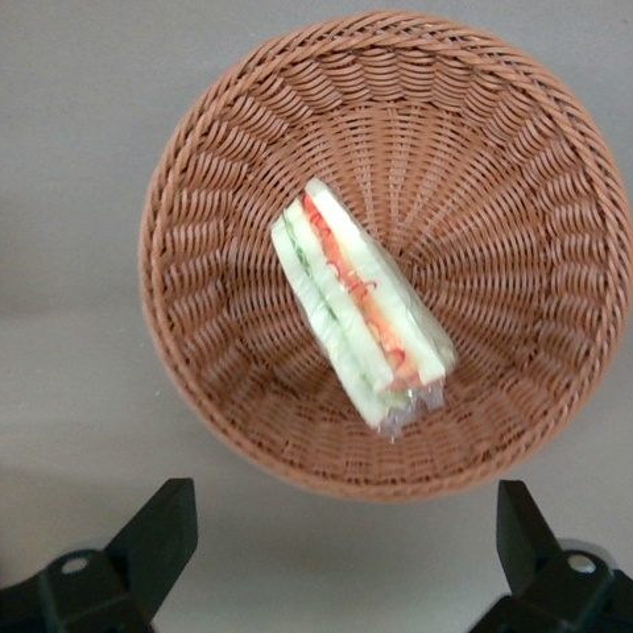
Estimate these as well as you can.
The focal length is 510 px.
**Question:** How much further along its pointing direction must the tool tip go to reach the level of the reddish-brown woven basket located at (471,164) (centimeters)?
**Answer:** About 18.1 centimeters, forward only.

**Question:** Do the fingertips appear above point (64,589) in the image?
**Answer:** Yes.

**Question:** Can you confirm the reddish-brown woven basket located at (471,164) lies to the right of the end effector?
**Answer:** Yes

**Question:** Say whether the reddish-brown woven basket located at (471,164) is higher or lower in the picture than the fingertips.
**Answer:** The reddish-brown woven basket located at (471,164) is higher in the picture.

